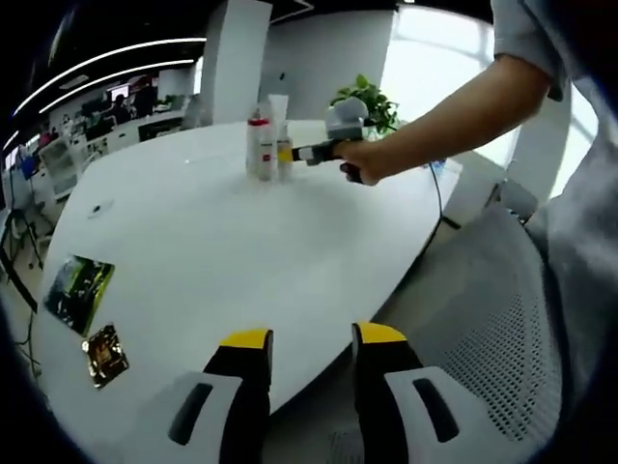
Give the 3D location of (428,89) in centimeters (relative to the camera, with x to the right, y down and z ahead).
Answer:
(128.3, -157.5, 158.4)

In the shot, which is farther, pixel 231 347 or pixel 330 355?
pixel 330 355

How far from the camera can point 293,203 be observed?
1.207 ft

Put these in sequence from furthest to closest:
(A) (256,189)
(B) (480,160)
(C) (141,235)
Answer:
(B) (480,160)
(A) (256,189)
(C) (141,235)

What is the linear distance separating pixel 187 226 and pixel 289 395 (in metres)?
0.27

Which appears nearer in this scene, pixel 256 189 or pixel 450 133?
pixel 450 133

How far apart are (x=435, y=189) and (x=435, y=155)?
0.43 m

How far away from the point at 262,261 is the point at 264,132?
10.73 inches

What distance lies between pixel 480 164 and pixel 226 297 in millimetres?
2502

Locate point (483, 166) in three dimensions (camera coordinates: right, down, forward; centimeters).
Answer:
(186.3, -70.9, 156.5)

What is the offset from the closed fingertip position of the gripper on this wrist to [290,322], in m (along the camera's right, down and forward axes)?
(-0.019, 0.039, 0.065)

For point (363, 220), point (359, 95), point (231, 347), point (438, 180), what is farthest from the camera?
point (359, 95)

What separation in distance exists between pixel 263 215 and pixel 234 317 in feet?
0.60

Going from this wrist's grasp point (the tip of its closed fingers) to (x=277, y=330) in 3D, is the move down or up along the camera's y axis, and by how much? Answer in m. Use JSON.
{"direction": "down", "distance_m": 0.044}

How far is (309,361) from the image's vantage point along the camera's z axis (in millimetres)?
159

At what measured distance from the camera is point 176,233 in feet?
0.84

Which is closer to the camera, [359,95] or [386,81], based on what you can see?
[359,95]

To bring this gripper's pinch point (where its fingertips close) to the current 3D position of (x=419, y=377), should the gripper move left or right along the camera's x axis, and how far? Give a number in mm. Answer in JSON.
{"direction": "right", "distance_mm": 39}

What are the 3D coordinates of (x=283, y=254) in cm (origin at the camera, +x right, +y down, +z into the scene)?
(-3.8, 2.9, 26.3)

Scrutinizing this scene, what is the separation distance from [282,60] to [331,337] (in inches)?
151.89

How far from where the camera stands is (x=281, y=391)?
0.431 feet

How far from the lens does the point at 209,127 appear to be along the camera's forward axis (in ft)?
3.05

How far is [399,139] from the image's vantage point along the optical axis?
0.27 meters

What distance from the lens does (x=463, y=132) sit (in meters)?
0.20

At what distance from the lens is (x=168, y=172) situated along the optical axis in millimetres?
421

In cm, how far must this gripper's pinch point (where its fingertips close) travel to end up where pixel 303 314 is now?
8.2

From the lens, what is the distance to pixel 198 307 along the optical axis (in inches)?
7.06
